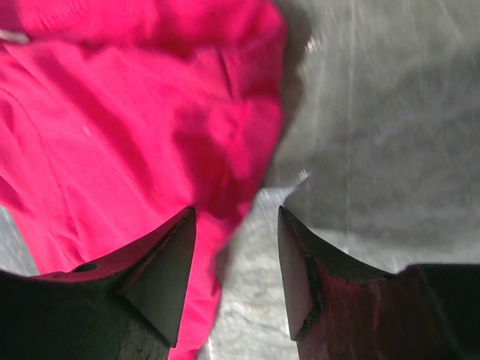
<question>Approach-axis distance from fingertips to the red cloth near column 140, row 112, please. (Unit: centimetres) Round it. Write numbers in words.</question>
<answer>three centimetres</answer>
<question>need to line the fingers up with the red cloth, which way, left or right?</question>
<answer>left</answer>
